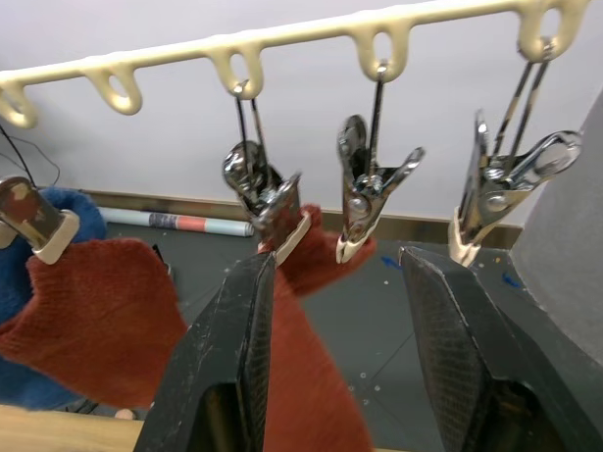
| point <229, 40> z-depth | 151 millimeters. |
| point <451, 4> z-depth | 129 millimeters. |
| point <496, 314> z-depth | 69 millimeters. |
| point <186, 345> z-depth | 68 millimeters. |
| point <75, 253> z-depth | 181 millimeters. |
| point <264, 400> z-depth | 74 millimeters. |
